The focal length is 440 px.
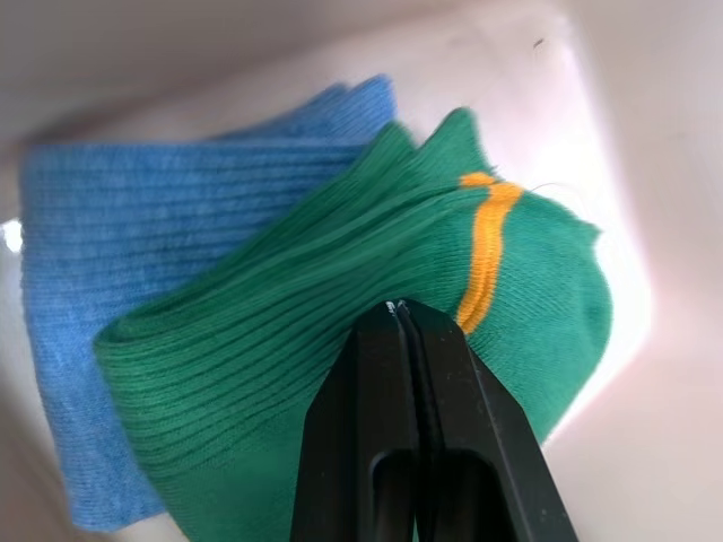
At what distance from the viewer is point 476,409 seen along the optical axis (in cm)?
6.3

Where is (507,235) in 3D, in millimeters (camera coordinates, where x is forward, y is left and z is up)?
(108, -36, 8)

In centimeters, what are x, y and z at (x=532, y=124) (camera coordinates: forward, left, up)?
(16.4, -6.5, 5.4)

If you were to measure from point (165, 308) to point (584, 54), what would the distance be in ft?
0.572

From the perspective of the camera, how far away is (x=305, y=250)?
90 millimetres

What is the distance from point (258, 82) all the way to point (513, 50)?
3.76 inches

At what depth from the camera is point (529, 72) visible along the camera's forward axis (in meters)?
0.162

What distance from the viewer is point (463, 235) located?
102mm

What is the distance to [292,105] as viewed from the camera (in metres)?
0.128

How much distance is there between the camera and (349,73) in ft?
0.445

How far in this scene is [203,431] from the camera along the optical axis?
8.5 centimetres

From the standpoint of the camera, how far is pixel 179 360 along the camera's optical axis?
0.270 feet

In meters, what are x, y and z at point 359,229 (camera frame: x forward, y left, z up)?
(0.094, 0.000, 0.008)

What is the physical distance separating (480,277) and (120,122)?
94mm

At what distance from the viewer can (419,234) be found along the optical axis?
9.8 centimetres

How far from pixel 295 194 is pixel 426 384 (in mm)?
52

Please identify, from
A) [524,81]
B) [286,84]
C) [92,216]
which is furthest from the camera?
[524,81]

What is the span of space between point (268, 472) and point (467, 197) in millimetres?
75

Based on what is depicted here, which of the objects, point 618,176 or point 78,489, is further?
point 618,176

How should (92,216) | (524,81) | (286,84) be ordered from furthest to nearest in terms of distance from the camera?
1. (524,81)
2. (286,84)
3. (92,216)

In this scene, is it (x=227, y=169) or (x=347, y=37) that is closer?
(x=227, y=169)

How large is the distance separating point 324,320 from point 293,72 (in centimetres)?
7.8

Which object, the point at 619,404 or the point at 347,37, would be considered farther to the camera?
the point at 619,404
